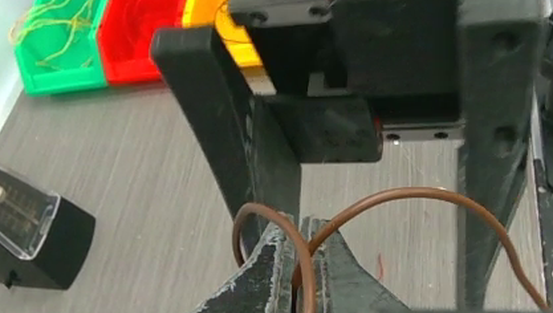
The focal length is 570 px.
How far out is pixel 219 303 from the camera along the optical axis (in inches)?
3.50

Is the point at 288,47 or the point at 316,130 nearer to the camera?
the point at 288,47

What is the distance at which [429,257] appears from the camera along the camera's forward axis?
0.570m

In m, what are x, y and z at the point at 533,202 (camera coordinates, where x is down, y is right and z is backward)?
(0.047, 0.267, -0.576)

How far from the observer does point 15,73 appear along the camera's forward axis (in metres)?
0.899

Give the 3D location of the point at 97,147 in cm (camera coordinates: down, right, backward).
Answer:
(-1.1, -23.3, -76.8)

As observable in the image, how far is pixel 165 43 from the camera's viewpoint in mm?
179

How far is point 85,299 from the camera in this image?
2.100 feet

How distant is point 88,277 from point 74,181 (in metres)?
0.144

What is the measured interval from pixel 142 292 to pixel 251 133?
47.5 centimetres

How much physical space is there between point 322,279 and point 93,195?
0.666 m

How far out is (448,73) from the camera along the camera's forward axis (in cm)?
18.3

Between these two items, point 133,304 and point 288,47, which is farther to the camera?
point 133,304

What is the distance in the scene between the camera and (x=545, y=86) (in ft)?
1.994

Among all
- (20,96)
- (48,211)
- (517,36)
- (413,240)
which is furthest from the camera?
(20,96)

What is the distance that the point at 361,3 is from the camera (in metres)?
0.166

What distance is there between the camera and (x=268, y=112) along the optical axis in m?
0.217

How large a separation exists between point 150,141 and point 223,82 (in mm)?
588

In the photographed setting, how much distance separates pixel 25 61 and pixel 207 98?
0.709 metres

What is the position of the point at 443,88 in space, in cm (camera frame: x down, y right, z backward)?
(-2.3, 5.7, -19.0)

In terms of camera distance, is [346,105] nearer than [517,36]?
No

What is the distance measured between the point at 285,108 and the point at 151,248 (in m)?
0.476

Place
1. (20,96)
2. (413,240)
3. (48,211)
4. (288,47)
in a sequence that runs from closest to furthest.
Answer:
(288,47) < (413,240) < (48,211) < (20,96)
